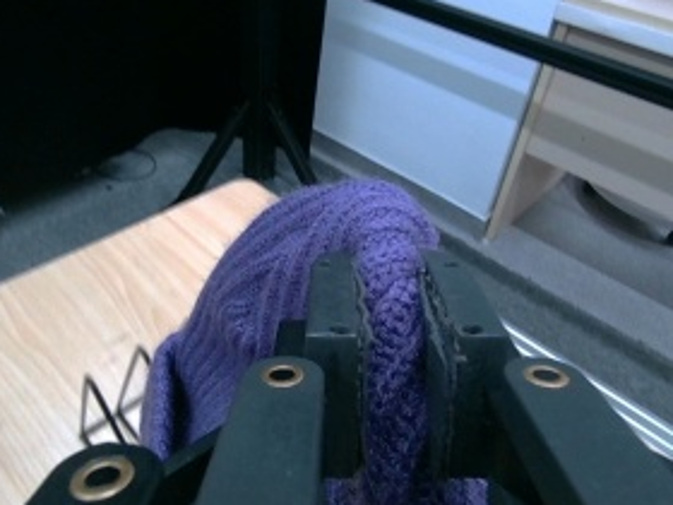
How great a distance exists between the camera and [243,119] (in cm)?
162.7

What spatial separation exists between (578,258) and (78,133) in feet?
5.14

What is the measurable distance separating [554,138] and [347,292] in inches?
57.03

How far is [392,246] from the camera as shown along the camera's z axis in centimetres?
11.3

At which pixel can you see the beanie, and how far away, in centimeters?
(270, 275), 14.2 centimeters

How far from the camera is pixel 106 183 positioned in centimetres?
173.5

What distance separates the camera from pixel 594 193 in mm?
1918

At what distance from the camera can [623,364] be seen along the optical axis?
131.7 centimetres

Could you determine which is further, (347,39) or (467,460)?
(347,39)

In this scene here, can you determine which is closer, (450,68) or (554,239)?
(450,68)

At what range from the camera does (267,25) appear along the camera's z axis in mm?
1424

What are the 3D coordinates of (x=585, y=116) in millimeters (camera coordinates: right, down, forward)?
(625, -341, 1305)

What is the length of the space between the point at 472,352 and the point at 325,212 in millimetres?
71

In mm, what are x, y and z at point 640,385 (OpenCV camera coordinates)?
(750, 329, 1270)

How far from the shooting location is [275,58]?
151.1 cm

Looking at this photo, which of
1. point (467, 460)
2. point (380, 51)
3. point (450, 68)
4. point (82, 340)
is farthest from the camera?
point (380, 51)

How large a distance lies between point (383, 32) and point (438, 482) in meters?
1.63

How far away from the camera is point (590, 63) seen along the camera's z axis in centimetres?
93.4
